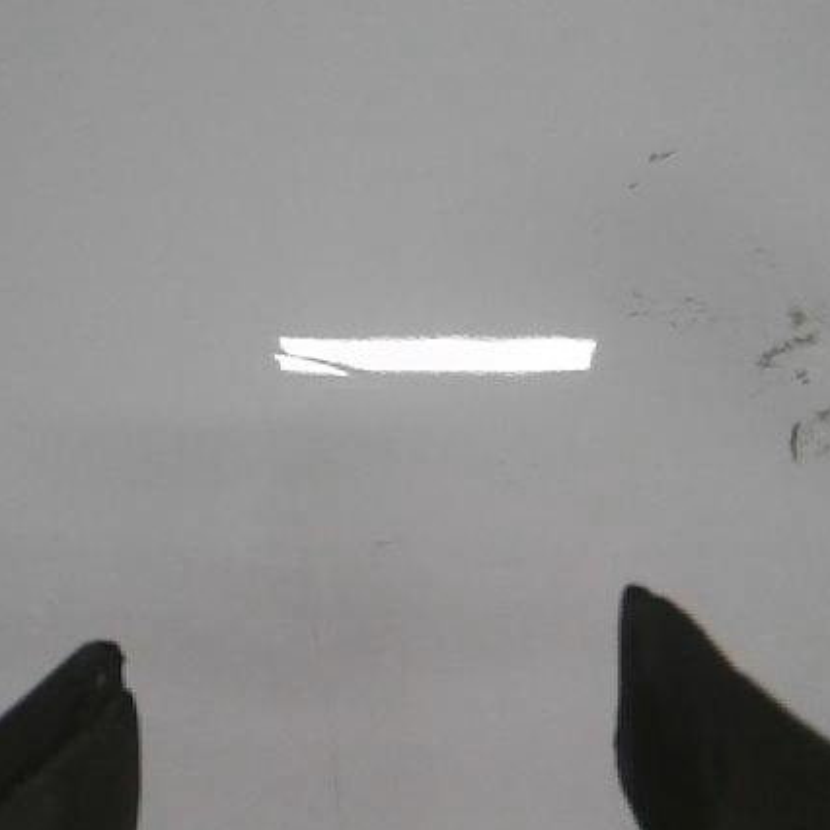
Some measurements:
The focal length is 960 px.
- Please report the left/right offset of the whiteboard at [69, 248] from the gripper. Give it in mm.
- Left 118 mm
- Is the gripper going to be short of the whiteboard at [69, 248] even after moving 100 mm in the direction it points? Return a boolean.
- True
